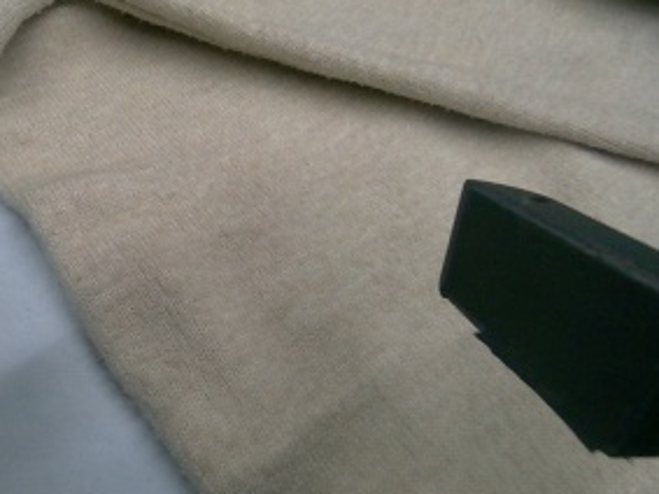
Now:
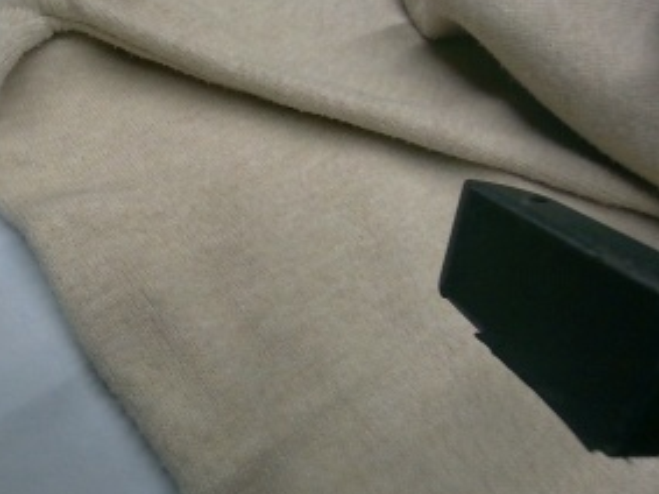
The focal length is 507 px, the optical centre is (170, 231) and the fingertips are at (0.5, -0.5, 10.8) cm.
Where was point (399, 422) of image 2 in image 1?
[444, 423]
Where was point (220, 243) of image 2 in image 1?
[241, 225]
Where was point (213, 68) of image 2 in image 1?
[230, 33]
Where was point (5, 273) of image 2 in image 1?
[8, 262]
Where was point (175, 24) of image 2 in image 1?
out of view
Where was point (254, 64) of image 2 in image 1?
[276, 26]
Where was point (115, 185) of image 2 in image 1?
[125, 164]
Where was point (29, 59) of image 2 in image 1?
[29, 28]
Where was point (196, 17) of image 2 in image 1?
out of view
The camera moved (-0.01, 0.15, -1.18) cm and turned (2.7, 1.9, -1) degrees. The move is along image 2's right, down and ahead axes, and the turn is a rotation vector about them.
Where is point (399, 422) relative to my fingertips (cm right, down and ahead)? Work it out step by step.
Same point in image 1: (444, 423)
Lens distortion: small
With the camera's turn undone = (444, 423) rotated by (-2.7, -1.9, 1) degrees = (424, 452)
Parallax in y = 452 - 422 = 30 px
Pixels from centre = 452 - 231 = 221 px
Depth = (focal length · move down - pixels from centre · move ahead) / parallax = (507 · 0.15 - 221 · (-1.18)) / 30 = (76.05 - (-260.78)) / 30 = 336.83 / 30 = 11.2 cm
Right of the camera = (x - centre x) · depth / focal length = (399 - 170) · 11.2 / 507 = 5.1 cm
Down from the camera = (y - centre y) · depth / focal length = (422 - 231) · 11.2 / 507 = 4.2 cm
Offset = (right, down, depth) - fingertips = (5.1, 4.2, 11.2) - (0.5, -0.5, 10.8) = (4.6, 4.7, 0.4) cm
Would the fingertips close on that exact spot? no
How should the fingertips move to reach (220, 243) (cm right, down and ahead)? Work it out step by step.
Same point in image 1: (241, 225)
Lens distortion: small
With the camera's turn undone = (241, 225) rotated by (-2.7, -1.9, 1) degrees = (224, 250)
Parallax in y = 250 - 243 = 7 px, too small to triangulate
Estimated depth ≈ 13.7 cm
Right of the camera = (x - centre x) · depth / focal length = (220 - 170) · 13.7 / 507 = 1.4 cm
Down from the camera = (y - centre y) · depth / focal length = (243 - 231) · 13.7 / 507 = 0.3 cm
Offset = (right, down, depth) - fingertips = (1.4, 0.3, 13.7) - (0.5, -0.5, 10.8) = (0.9, 0.8, 2.9) cm
Would the fingertips close on that exact spot? no
